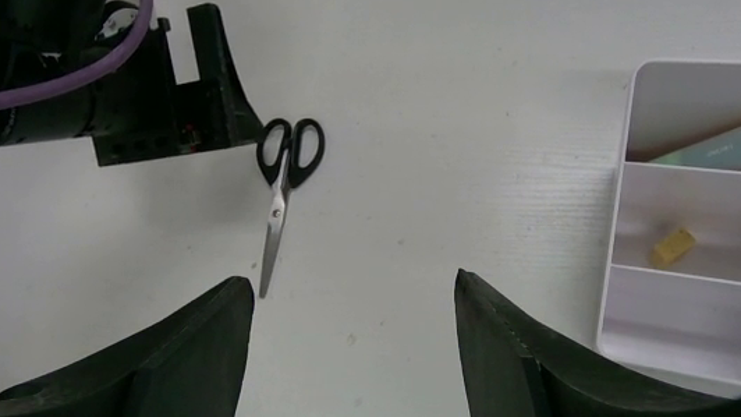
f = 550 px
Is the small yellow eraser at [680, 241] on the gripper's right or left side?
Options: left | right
right
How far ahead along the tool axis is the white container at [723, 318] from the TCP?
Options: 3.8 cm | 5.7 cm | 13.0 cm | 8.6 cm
8.6 cm
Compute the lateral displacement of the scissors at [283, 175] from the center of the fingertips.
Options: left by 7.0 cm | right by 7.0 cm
left by 7.0 cm
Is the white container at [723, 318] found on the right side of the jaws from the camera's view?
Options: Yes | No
Yes
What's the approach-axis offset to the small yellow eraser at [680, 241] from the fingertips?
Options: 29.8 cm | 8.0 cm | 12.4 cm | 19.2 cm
12.4 cm
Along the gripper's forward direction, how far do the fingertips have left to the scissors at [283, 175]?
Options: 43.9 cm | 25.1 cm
25.1 cm
